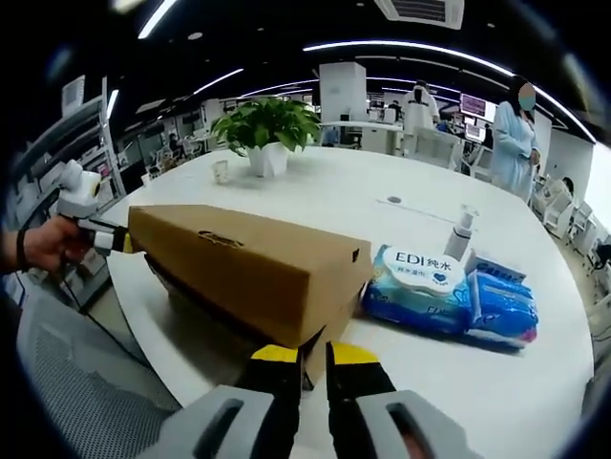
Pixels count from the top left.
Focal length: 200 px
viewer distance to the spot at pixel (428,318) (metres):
0.201
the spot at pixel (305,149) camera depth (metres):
1.080
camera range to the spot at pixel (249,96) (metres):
5.045
